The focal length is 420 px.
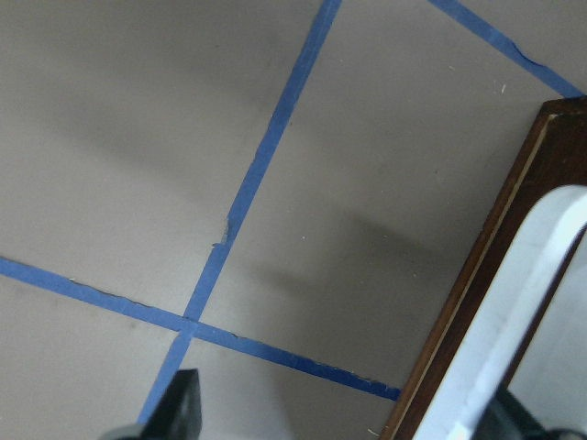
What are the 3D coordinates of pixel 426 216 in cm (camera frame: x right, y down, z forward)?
(8.5, 0.0, 28.4)

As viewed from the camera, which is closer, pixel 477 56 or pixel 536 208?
pixel 536 208

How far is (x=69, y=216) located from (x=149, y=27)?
11.0cm

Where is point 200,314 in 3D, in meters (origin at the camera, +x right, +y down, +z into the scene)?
(-0.060, 0.059, 0.258)

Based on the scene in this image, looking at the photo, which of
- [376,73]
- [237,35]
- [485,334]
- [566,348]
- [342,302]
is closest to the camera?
[485,334]

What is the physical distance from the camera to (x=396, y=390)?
0.993ft

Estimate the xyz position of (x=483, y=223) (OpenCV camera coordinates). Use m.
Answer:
(0.129, 0.004, 0.296)

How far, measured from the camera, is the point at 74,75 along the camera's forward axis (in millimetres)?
218

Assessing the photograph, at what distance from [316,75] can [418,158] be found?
0.277 ft

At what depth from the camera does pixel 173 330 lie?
256 mm

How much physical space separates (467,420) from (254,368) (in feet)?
0.53

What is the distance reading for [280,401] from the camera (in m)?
0.28

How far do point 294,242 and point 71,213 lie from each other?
127 millimetres

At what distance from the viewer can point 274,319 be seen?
0.888 feet

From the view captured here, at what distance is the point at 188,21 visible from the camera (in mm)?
226

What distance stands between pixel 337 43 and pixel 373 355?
0.672 ft

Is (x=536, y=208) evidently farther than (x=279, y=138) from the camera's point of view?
No

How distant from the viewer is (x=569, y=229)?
0.475 feet

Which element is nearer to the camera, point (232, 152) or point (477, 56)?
point (232, 152)

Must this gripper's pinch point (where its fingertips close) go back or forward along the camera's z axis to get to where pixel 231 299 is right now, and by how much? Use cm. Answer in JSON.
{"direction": "forward", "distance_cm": 10.2}

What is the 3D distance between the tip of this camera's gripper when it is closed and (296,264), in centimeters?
11.3

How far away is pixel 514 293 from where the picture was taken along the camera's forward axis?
0.471 ft

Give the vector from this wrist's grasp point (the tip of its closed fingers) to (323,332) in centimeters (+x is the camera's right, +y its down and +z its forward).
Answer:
(0.5, 1.6, 12.1)

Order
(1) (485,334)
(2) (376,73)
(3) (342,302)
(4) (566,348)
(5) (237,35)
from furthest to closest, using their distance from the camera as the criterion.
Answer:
(3) (342,302)
(2) (376,73)
(5) (237,35)
(4) (566,348)
(1) (485,334)

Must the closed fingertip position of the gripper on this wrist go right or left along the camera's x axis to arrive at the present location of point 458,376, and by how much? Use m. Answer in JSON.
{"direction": "right", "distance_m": 0.044}

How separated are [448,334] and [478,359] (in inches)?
5.99

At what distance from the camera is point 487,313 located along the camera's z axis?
148 millimetres
